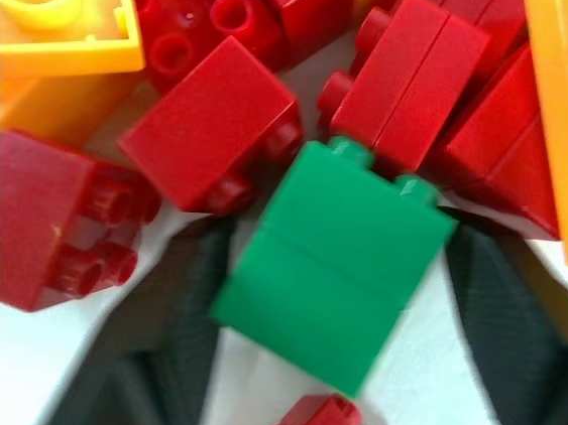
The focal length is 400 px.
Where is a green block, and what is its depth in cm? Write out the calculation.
Pixel: (335, 261)
Endpoints: (280, 355), (382, 180)
Apparent size = sqrt((382 - 280)**2 + (355 - 180)**2) = 203 px
Actual size ~ 3.9 cm
Distance = focal length * actual size / apparent size = 400 * 3.9 / 203 = 7.7 cm
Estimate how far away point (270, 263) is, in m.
0.076
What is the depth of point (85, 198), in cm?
7.3
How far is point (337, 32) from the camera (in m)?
0.104
